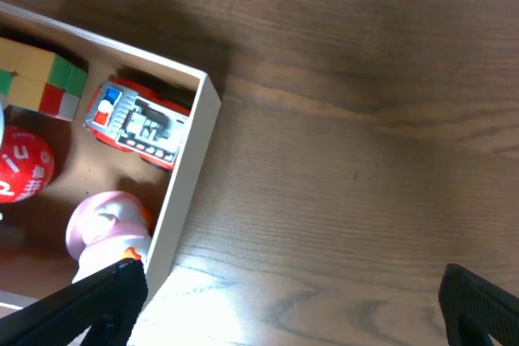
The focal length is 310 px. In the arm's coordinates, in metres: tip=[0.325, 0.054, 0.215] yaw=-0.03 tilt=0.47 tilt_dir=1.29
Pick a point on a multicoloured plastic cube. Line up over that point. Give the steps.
Multicoloured plastic cube: at (32, 75)
Going straight down, the gripper lands at: (261, 212)
Offset right in the picture ≈ -0.184 m
Offset up in the picture ≈ 0.115 m
Picture right, in the arm's axes = (cos(yaw), sin(yaw)) = (cos(-0.03), sin(-0.03)) = (1.000, -0.030)
Picture up, in the arm's axes = (-sin(yaw), cos(yaw)) = (0.030, 1.000)
Move = offset right · picture right + offset up · picture up = -0.184 · (1.000, -0.030) + 0.115 · (0.030, 1.000) = (-0.181, 0.121) m
Target = tip + move = (0.325, 0.054) + (-0.181, 0.121) = (0.144, 0.175) m
Distance to move = √((-0.181)² + 0.121²) = 0.218 m
Already lined up (within 0.02 m)? 0.218 ≥ 0.02, so no
